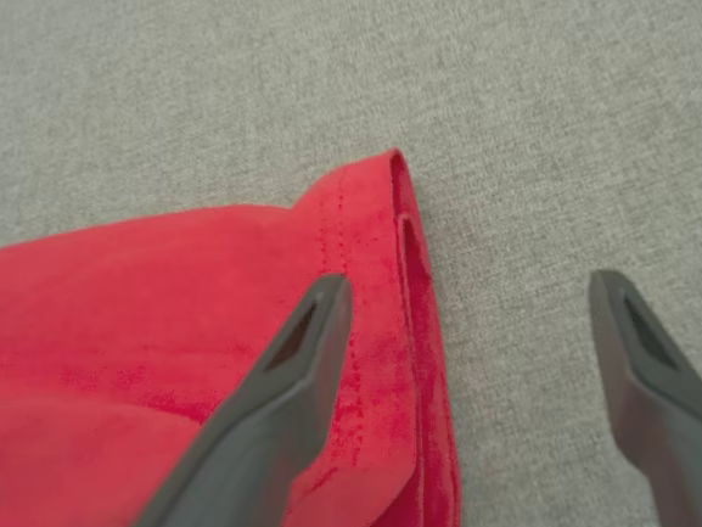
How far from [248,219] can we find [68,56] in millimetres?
141

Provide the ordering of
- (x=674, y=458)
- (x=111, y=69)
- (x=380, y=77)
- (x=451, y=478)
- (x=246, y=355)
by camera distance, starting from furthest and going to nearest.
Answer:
(x=111, y=69), (x=380, y=77), (x=246, y=355), (x=451, y=478), (x=674, y=458)

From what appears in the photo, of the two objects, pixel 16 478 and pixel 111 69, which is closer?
pixel 16 478

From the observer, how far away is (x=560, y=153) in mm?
149

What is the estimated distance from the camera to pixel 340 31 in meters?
0.197

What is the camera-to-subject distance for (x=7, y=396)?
0.170 meters

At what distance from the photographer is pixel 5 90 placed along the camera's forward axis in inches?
9.88

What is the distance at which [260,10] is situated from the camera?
21.6cm

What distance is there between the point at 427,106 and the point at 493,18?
1.43 inches

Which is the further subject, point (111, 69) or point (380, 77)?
point (111, 69)

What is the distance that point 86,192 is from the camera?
0.204 metres

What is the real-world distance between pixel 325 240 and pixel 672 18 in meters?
0.114

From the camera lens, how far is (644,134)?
0.467ft

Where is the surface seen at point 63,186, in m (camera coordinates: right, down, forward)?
(-0.093, -0.025, 0.210)

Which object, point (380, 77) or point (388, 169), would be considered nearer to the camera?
point (388, 169)

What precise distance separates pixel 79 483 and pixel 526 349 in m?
0.106

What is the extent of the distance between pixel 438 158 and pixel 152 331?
0.086 m

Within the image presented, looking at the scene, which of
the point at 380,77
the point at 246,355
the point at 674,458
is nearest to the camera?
the point at 674,458

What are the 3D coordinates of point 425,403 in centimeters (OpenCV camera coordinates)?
(1.6, 3.1, 13.2)

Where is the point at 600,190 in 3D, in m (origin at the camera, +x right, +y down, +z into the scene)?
(0.062, -0.018, 0.141)

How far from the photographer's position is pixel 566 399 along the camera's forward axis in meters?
0.127

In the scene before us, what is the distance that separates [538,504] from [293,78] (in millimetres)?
143

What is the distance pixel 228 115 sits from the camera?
0.197 meters
